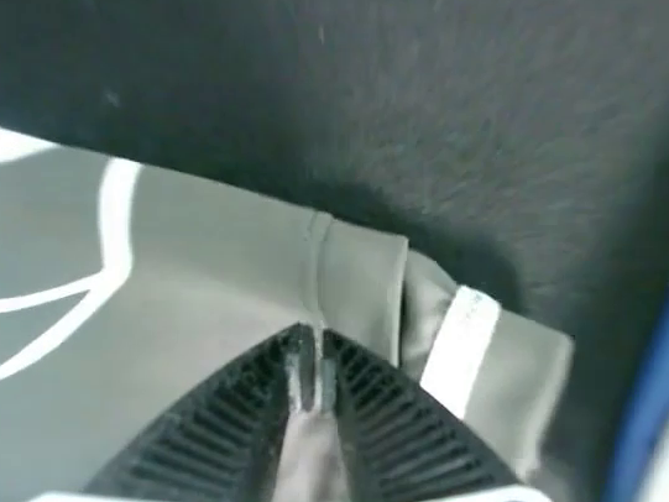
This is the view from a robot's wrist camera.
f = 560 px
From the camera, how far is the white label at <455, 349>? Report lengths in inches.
5.4
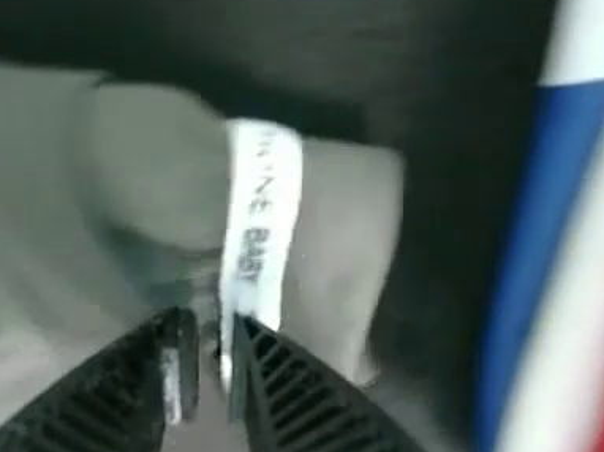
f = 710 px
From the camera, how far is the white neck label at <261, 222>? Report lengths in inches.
5.1
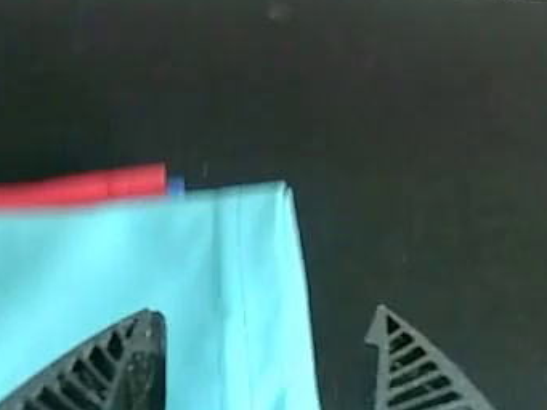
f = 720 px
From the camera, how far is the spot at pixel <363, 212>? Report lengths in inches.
12.9
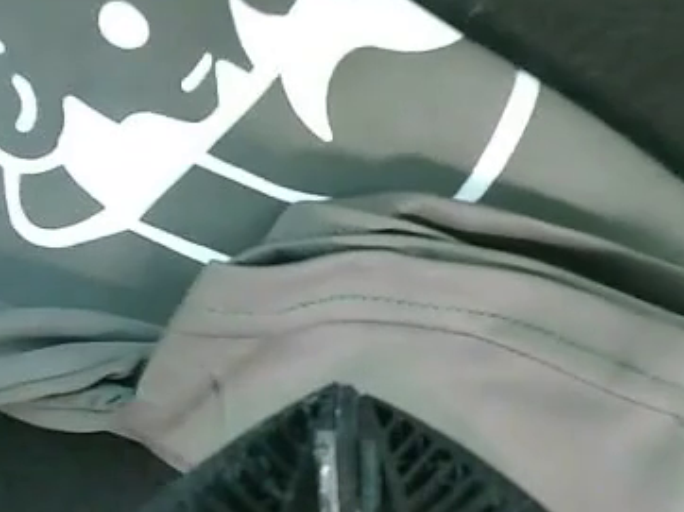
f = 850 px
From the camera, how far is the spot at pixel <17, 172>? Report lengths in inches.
7.6
